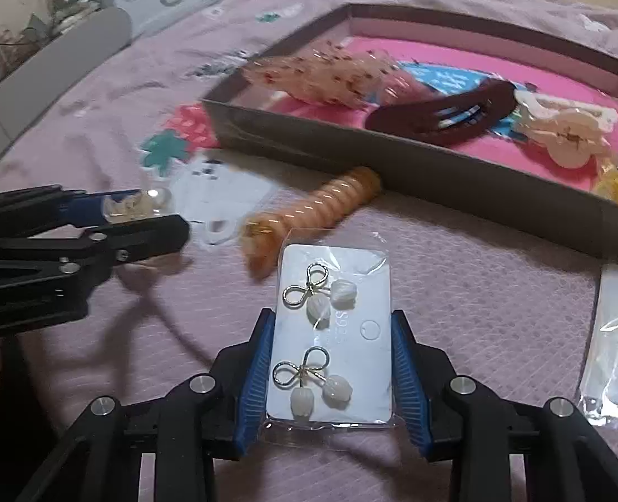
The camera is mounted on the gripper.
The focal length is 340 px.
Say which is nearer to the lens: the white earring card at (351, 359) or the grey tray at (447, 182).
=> the white earring card
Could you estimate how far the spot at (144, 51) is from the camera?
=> 42 centimetres
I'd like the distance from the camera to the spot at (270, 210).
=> 18 centimetres
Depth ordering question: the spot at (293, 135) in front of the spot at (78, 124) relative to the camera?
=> yes
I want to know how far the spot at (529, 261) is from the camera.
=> 13 centimetres
